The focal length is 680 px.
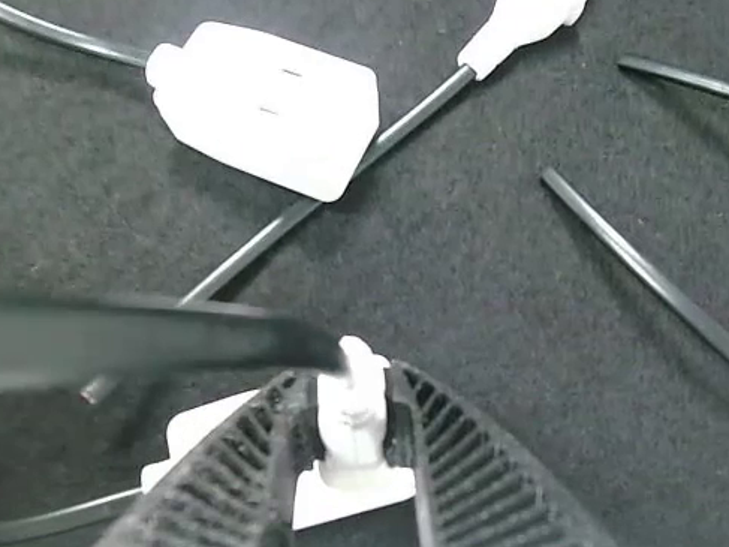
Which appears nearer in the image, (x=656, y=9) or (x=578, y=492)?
(x=578, y=492)

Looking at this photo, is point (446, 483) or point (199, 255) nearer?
point (446, 483)

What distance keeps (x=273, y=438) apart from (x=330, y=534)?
2.10 inches

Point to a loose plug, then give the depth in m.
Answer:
[533, 5], 0.187 m

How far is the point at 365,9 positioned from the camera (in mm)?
195

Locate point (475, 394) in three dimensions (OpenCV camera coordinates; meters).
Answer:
(0.027, 0.029, 0.161)

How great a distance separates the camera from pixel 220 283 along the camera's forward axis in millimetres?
167

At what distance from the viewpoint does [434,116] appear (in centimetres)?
18.5

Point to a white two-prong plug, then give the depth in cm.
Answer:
(346, 417), 11.6 cm

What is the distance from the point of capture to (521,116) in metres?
0.18

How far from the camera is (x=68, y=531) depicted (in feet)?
0.49

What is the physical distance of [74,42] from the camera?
7.36 inches

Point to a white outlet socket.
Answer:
(204, 430)

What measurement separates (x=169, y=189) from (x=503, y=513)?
0.12 m

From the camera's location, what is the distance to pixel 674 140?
18.3 cm

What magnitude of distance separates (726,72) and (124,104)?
0.17 meters

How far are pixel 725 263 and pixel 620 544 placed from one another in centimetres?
7.6

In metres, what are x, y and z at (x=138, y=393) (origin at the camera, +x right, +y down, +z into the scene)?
(-0.052, 0.028, 0.160)

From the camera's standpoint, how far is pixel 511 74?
0.19 meters

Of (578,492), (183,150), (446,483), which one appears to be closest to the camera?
(446,483)
